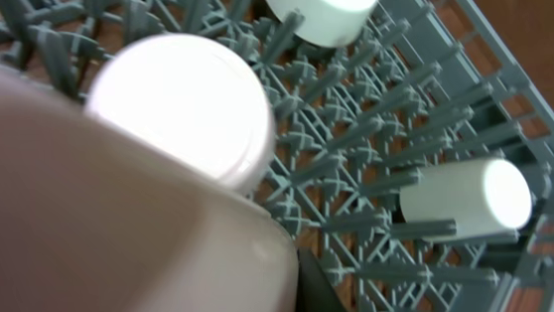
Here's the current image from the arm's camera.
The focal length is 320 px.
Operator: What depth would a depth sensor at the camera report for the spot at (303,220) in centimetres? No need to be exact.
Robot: 26 centimeters
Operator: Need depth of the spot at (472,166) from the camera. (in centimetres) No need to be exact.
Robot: 26 centimeters
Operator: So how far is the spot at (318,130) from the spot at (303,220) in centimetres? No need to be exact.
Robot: 10 centimeters
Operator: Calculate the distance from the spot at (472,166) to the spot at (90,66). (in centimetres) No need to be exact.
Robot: 32 centimeters
